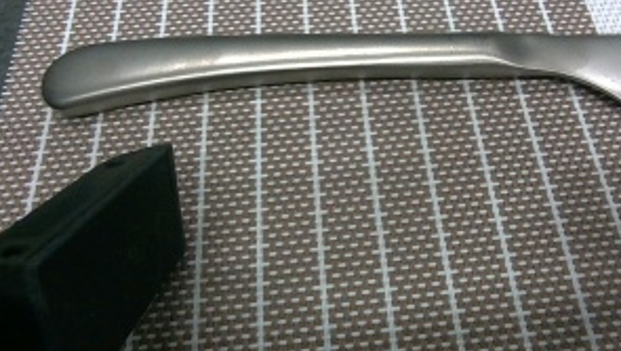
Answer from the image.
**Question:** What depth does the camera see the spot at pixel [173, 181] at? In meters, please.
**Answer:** Its depth is about 0.085 meters.

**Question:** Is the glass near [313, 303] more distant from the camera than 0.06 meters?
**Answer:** I don't see a glass.

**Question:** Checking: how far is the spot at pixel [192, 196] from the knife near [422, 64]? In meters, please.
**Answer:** Roughly 0.061 meters.

